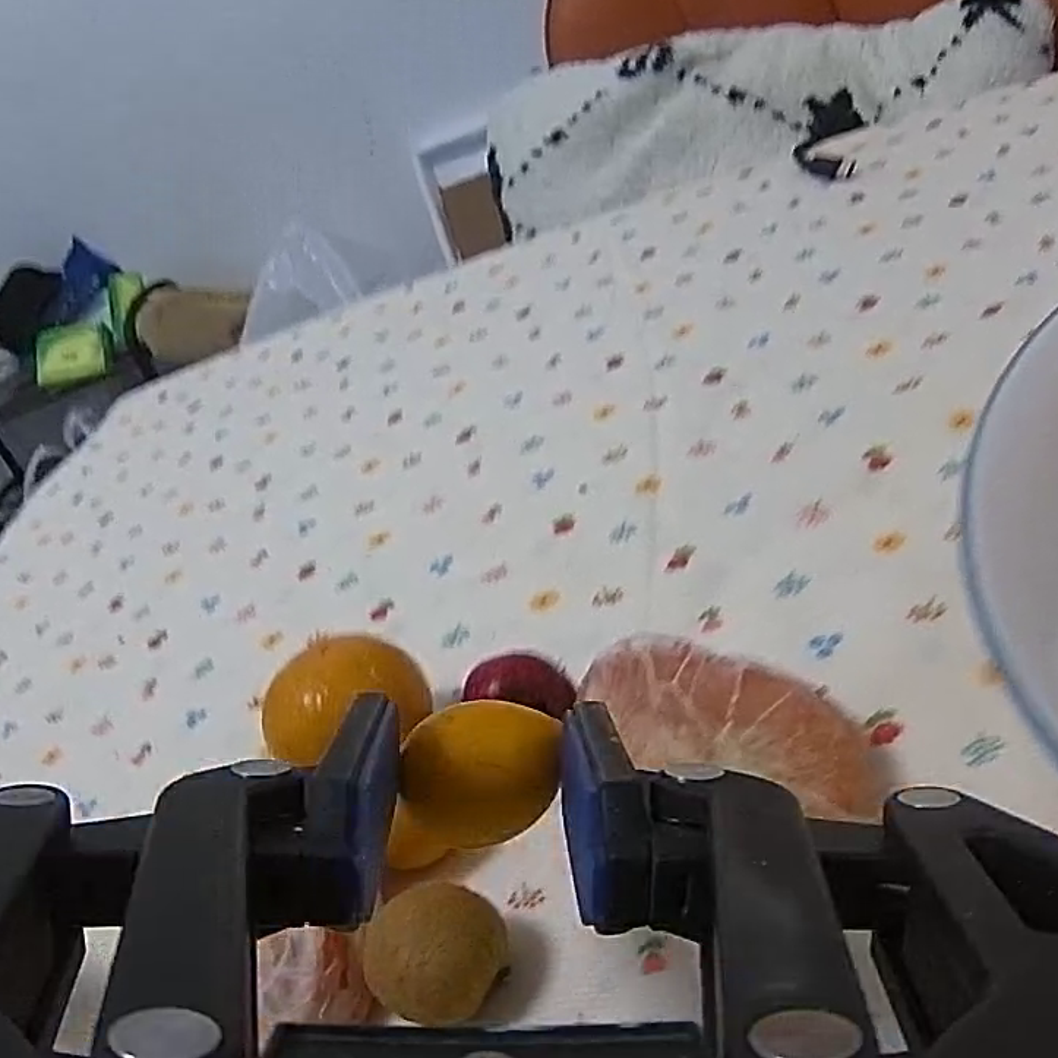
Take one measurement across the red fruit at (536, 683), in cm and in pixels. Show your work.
Real size ≈ 2.3 cm
Opposite edges: (471, 671), (576, 691)
Size in pixels = √((576 − 471)² + (691 − 671)²) = 107 px
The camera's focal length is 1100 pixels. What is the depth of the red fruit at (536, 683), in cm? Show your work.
Depth = focal length × real size ÷ size in pixels = 1100 × 2.3 ÷ 107 = 23.6 cm
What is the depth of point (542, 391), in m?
0.377
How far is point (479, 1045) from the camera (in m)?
0.058
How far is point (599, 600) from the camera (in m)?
0.271
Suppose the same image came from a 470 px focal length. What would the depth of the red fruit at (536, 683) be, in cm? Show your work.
Depth = focal length × real size ÷ size in pixels = 470 × 2.3 ÷ 107 = 10.1 cm
